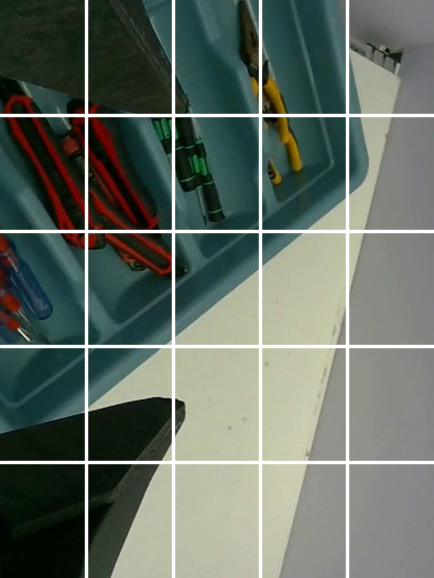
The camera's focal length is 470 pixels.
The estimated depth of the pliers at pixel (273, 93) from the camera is 538 mm.
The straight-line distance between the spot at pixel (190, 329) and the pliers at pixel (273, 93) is 304 mm.
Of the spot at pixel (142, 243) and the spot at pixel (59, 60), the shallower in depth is the spot at pixel (59, 60).
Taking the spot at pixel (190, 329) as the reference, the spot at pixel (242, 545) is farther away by 193 mm.
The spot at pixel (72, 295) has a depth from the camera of 437 mm.
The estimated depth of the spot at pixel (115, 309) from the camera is 493 mm.
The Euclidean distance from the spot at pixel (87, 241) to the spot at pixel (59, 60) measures 326 mm.
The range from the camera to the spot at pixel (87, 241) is 426 mm.
